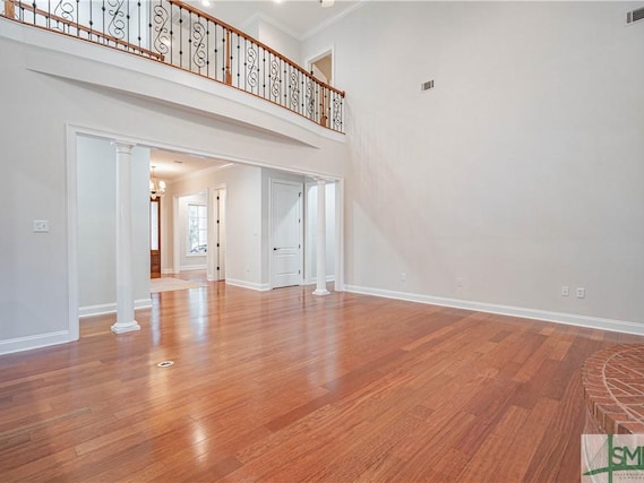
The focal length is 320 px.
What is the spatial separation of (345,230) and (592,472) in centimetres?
563

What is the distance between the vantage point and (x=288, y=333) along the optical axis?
12.8 ft

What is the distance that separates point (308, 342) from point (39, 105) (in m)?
3.70

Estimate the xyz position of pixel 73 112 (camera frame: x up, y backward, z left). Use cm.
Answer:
(139, -357, 266)

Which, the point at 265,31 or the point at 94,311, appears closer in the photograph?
the point at 94,311

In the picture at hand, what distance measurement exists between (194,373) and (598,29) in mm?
5945

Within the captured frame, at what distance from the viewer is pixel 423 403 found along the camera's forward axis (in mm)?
2222

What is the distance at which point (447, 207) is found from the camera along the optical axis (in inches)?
204

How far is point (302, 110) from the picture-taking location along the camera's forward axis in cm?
692

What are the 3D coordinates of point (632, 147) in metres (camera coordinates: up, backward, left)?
(1.11, -3.63, -3.66)

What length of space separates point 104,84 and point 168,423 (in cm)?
352

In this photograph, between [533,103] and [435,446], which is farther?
[533,103]

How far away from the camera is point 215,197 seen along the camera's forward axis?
8769mm

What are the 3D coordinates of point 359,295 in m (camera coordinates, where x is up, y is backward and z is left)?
(-1.06, -6.23, -0.74)

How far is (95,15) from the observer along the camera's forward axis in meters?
6.69

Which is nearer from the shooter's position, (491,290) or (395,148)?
(491,290)

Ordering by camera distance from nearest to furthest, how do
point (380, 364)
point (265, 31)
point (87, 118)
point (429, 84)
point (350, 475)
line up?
point (350, 475) → point (380, 364) → point (87, 118) → point (429, 84) → point (265, 31)

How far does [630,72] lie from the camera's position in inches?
143

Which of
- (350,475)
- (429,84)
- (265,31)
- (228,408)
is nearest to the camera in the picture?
(350,475)

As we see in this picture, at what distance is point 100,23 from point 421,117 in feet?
22.0

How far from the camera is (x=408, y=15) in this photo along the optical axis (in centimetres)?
570

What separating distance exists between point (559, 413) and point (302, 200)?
654 cm

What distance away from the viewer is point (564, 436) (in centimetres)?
182
